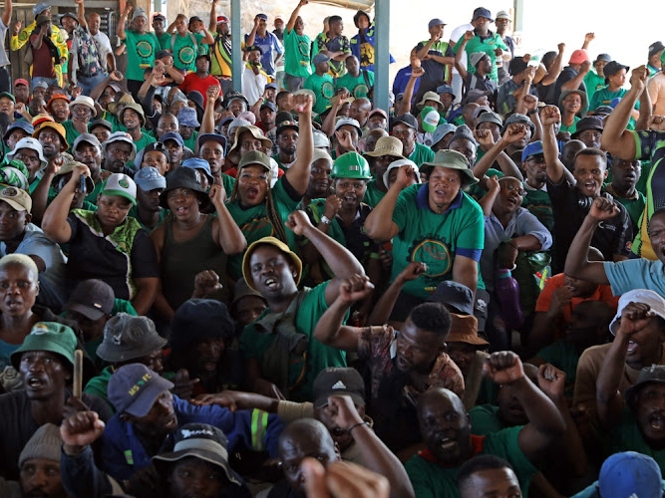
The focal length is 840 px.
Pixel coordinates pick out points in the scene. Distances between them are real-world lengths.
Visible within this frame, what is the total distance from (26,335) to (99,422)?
116 cm

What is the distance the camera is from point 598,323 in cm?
453

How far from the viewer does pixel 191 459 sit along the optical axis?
9.83ft

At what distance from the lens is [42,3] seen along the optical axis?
11226mm

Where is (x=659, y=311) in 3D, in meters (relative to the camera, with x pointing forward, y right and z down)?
(3.81, 1.48, 0.28)

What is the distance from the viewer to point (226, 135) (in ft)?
25.9

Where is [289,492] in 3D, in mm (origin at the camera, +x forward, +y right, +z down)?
(3016, -155, 880)

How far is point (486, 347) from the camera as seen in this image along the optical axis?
4231 millimetres

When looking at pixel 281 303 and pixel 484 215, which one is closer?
pixel 281 303

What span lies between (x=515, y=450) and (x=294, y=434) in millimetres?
911

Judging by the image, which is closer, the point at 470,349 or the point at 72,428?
the point at 72,428

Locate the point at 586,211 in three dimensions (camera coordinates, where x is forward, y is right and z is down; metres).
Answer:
(5.55, 1.68, -0.25)

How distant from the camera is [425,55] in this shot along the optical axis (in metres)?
10.5

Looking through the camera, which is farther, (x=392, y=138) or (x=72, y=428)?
(x=392, y=138)

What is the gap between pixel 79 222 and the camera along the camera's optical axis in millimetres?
4856

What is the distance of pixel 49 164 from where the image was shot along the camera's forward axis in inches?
219

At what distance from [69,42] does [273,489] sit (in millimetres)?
8853

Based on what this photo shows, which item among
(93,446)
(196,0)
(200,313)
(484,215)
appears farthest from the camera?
(196,0)

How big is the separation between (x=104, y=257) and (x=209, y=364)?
1.24 meters

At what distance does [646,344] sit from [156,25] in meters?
8.81

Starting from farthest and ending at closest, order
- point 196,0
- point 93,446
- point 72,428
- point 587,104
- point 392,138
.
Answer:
point 196,0 > point 587,104 > point 392,138 > point 93,446 > point 72,428

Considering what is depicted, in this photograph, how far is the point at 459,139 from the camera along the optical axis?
6471 mm

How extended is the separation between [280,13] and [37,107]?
10.6 metres
